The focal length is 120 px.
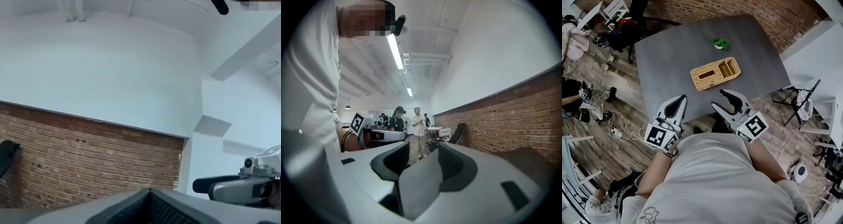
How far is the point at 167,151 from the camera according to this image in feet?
4.075

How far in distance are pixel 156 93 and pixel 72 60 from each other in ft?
3.346

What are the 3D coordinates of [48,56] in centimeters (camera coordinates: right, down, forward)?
(-111.6, -70.3, 124.0)

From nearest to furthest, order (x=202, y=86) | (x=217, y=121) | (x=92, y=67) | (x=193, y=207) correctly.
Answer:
(x=193, y=207) → (x=217, y=121) → (x=202, y=86) → (x=92, y=67)

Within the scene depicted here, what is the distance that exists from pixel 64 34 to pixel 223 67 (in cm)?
198.8

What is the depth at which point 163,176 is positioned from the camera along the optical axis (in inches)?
45.37

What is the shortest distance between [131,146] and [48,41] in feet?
5.736

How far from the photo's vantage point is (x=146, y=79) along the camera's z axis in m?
1.315

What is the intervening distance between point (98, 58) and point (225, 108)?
1506 mm

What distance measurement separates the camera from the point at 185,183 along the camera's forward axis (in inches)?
40.09

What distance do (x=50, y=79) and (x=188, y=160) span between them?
169.9 cm

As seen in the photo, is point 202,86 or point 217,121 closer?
point 217,121

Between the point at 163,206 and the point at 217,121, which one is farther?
the point at 217,121

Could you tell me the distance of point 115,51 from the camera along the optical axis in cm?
138.0

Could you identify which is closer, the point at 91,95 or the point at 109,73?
the point at 91,95

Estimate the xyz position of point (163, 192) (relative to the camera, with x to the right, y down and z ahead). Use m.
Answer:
(0.020, 0.072, 0.091)

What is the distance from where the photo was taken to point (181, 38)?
1.665 m

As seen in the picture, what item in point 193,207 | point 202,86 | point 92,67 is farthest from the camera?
point 92,67

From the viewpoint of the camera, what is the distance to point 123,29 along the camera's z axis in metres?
1.530

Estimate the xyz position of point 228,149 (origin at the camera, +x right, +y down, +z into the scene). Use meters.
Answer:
(1.159, 0.462, 1.312)

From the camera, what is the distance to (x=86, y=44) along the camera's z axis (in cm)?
136.2

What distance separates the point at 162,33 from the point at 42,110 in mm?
1853

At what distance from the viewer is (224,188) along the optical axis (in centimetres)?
11.2
